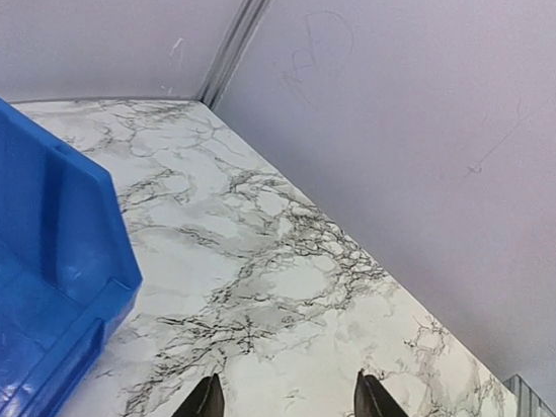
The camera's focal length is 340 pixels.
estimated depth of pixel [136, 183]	13.2 in
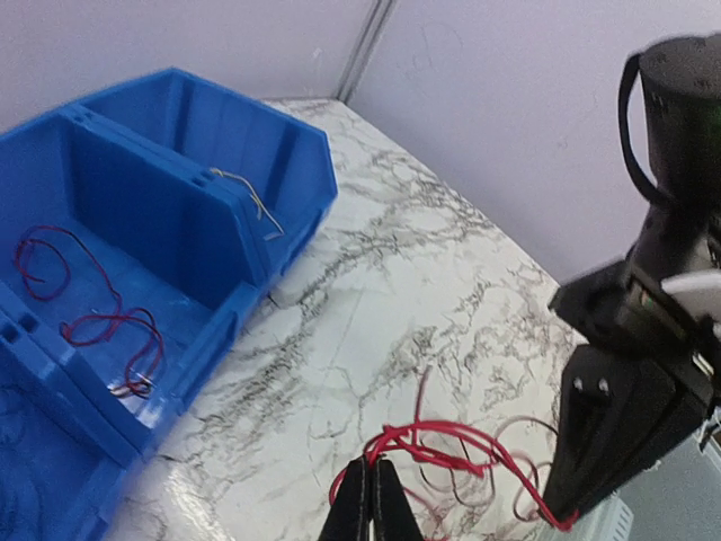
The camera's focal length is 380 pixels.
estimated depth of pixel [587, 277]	5.8 in
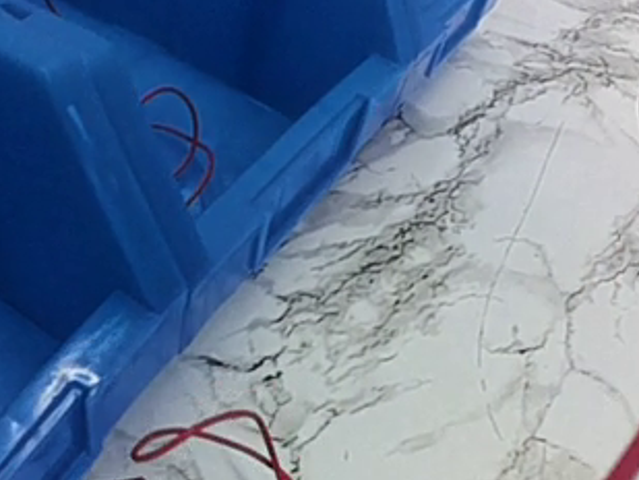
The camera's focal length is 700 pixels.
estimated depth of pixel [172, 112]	12.0 in
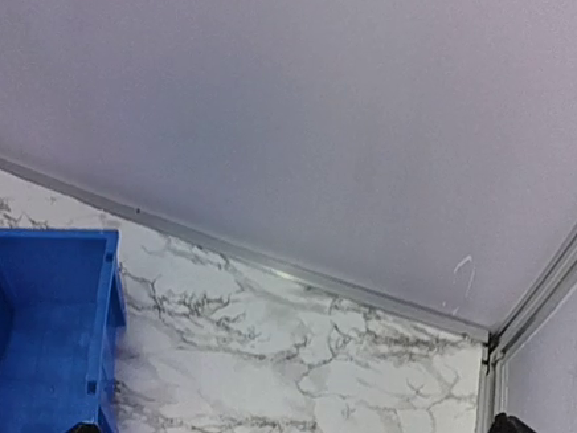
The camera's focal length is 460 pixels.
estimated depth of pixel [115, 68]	19.3 in
